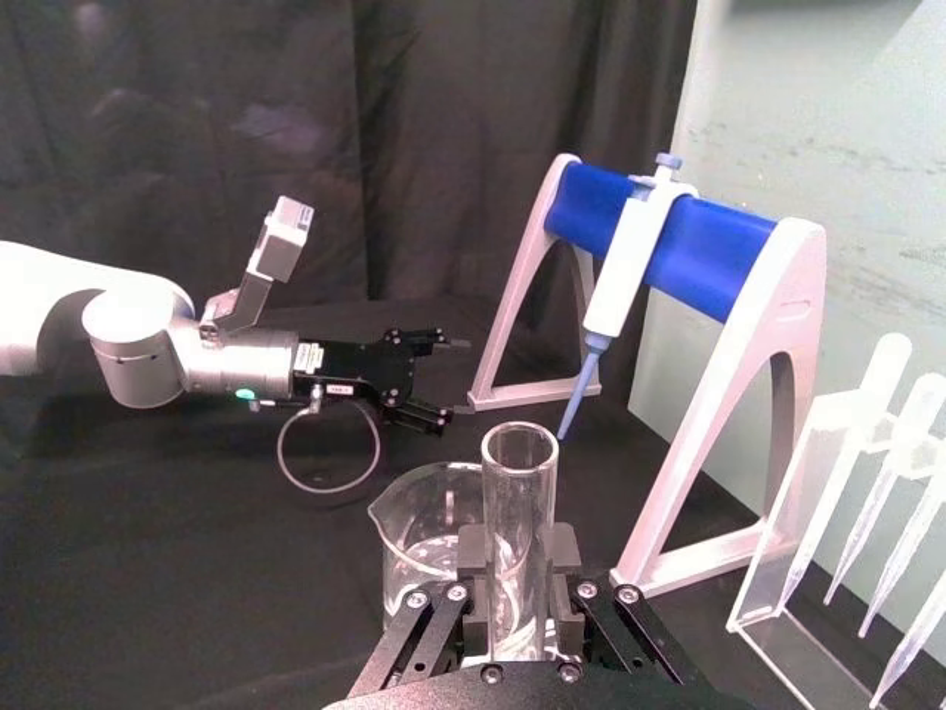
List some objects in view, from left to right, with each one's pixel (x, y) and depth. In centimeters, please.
clear glass beaker: [419, 518]; 36.0 cm
white pipette: [890, 457]; 30.1 cm
white pipette: [892, 354]; 29.9 cm
white pipette: [914, 533]; 30.2 cm

